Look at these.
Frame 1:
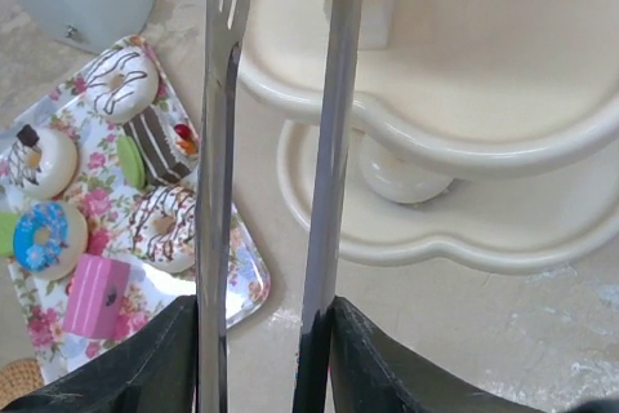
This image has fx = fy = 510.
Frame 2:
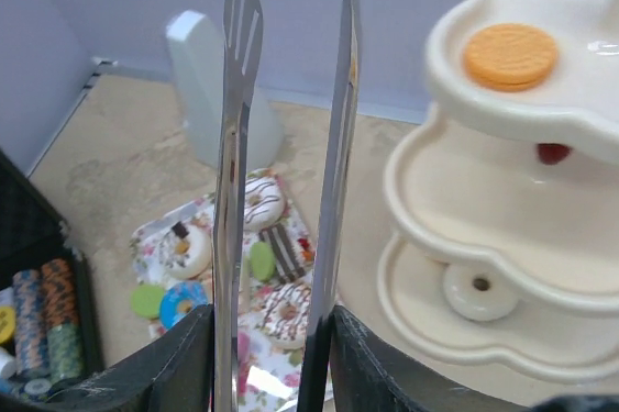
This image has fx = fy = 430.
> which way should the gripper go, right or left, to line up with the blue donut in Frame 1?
Left
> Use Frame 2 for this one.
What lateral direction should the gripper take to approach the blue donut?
Left
